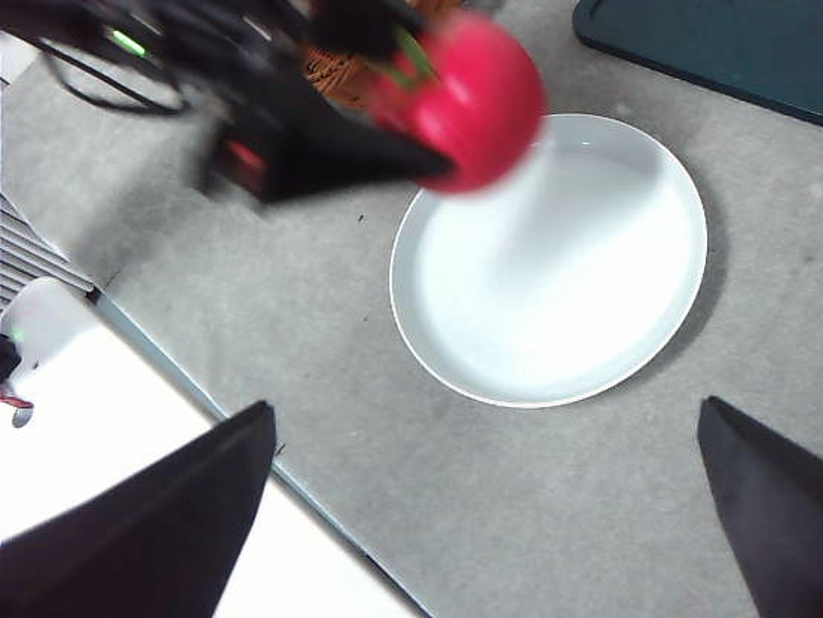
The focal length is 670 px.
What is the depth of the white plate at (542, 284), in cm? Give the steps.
Physical size: about 18.2 cm
Edge pixels: (412, 350), (693, 185)
Size in pixels = sqrt((693 - 412)^2 + (350 - 185)^2) = 326 px
Distance = focal length * physical size / size in pixels = 670 * 18.2 / 326 = 37.4 cm
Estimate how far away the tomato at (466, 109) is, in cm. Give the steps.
Physical size: about 6.6 cm
Edge pixels: (419, 44), (510, 168)
Size in pixels = sqrt((510 - 419)^2 + (168 - 44)^2) = 154 px
Distance = focal length * physical size / size in pixels = 670 * 6.6 / 154 = 28.7 cm
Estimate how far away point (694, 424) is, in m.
0.329
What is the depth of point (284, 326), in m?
0.440
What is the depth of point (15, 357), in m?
0.501
